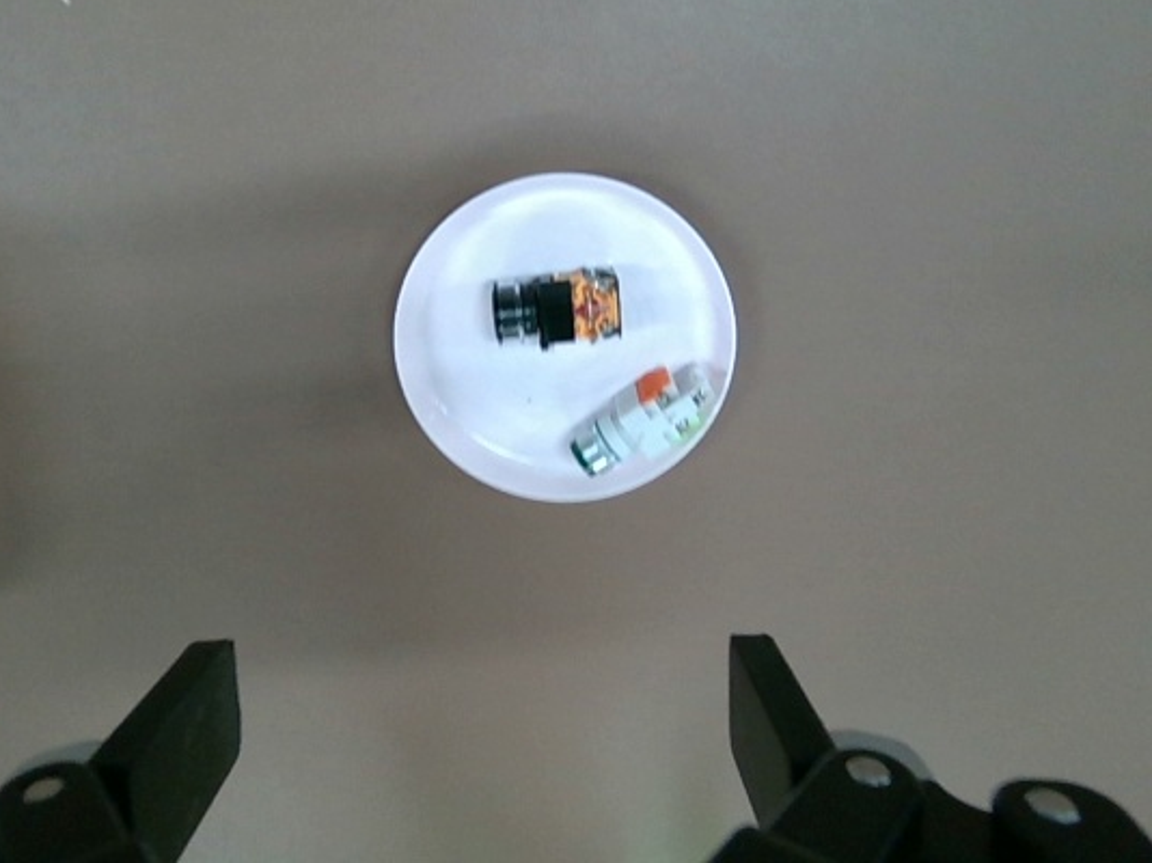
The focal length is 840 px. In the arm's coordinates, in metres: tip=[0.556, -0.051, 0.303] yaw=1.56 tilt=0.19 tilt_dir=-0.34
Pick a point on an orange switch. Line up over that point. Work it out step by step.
Orange switch: pixel (564, 313)
Spot straight below the gripper: (544, 306)
Error right in the picture ~ 0.010 m
Error up in the picture ~ -0.004 m
Picture right, in the arm's axes = (cos(yaw), sin(yaw)) = (cos(1.56), sin(1.56)) = (0.011, 1.000)
Picture up, in the arm's axes = (-sin(yaw), cos(yaw)) = (-1.000, 0.011)
Move = error right * picture right + error up * picture up = 0.010 * (0.011, 1.000) + (-0.004) * (-1.000, 0.011) = (0.004, 0.010) m
New position = tip + move = (0.556, -0.051) + (0.004, 0.010) = (0.560, -0.041) m
Length of the move = sqrt(0.004**2 + 0.010**2) = 0.011 m
Already lined up (within 0.02 m)? 0.011 < 0.02, so yes
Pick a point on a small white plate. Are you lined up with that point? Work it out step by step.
Small white plate: pixel (469, 417)
Spot straight below the gripper: (544, 306)
Error right in the picture ~ -0.044 m
Error up in the picture ~ -0.072 m
Picture right, in the arm's axes = (cos(yaw), sin(yaw)) = (cos(1.56), sin(1.56)) = (0.011, 1.000)
Picture up, in the arm's axes = (-sin(yaw), cos(yaw)) = (-1.000, 0.011)
Move = error right * picture right + error up * picture up = -0.044 * (0.011, 1.000) + (-0.072) * (-1.000, 0.011) = (0.072, -0.045) m
New position = tip + move = (0.556, -0.051) + (0.072, -0.045) = (0.628, -0.096) m
Length of the move = sqrt(0.072**2 + (-0.045)**2) = 0.085 m
Lined up (within 0.02 m)? 0.085 >= 0.02, so no
